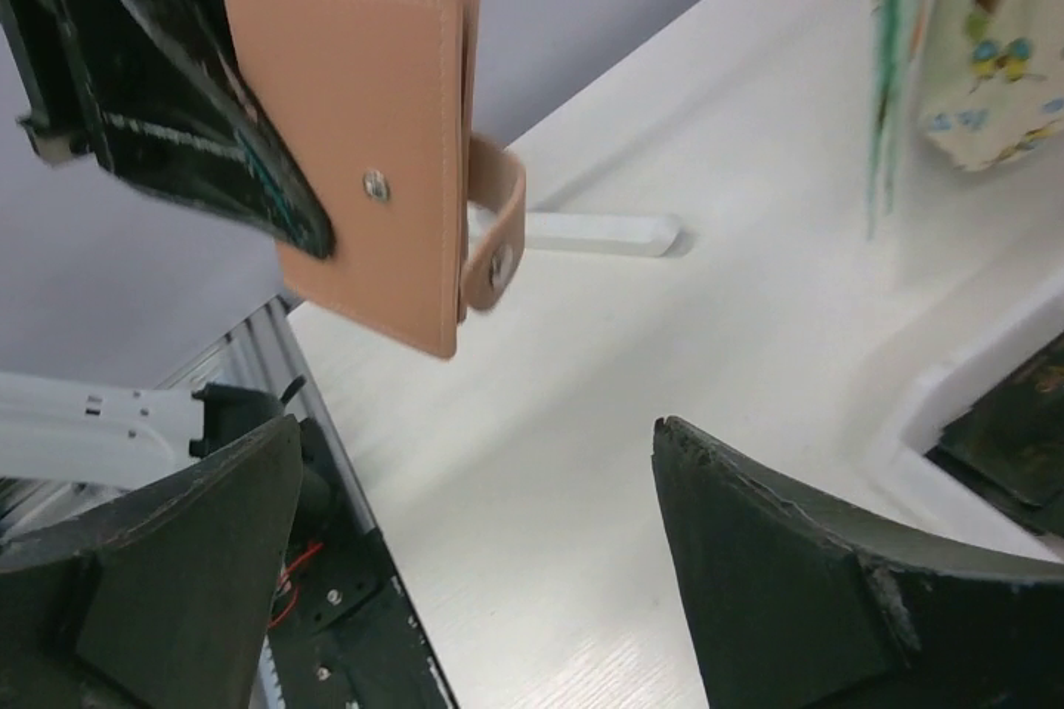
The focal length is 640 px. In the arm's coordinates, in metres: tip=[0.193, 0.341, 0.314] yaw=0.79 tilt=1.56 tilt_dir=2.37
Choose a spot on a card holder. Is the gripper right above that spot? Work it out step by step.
Card holder: at (356, 65)
Going straight down, the gripper lands at: (694, 683)
Error right in the picture ≈ -0.004 m
Error up in the picture ≈ 0.068 m
Picture right, in the arm's axes = (cos(yaw), sin(yaw)) = (cos(0.79), sin(0.79)) = (0.704, 0.710)
Picture up, in the arm's axes = (-sin(yaw), cos(yaw)) = (-0.710, 0.704)
Move = error right × picture right + error up × picture up = -0.004 × (0.704, 0.710) + 0.068 × (-0.710, 0.704) = (-0.051, 0.045) m
New position = tip + move = (0.193, 0.341) + (-0.051, 0.045) = (0.142, 0.386) m
Length of the move = √((-0.051)² + 0.045²) = 0.068 m
Lined up (within 0.02 m)? 0.068 ≥ 0.02, so no
